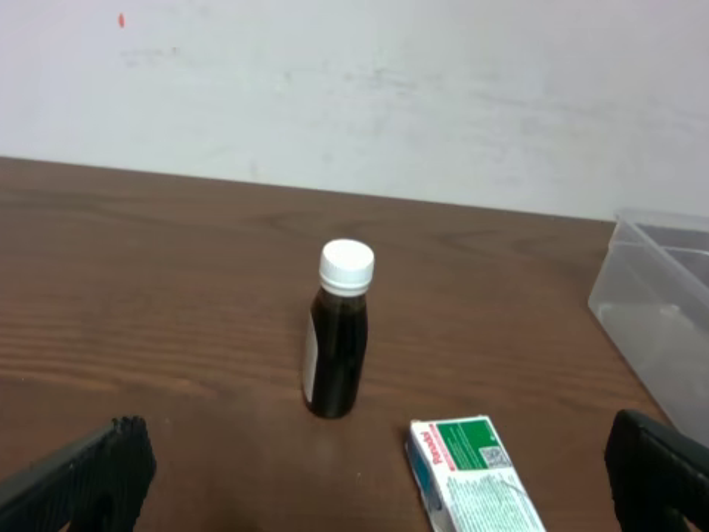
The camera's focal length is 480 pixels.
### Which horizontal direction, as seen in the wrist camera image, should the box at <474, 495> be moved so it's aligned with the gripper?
Left.

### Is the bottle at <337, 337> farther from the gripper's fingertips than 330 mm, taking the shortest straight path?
No.

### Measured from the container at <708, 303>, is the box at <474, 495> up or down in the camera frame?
Down.

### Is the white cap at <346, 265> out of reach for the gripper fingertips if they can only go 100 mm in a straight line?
Yes.

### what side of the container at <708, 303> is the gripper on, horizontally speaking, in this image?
Left.

